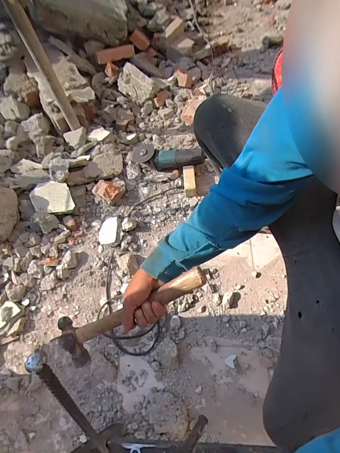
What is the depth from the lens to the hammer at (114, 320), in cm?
46.6
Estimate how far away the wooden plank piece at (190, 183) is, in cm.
92.4
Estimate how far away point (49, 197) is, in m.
0.900
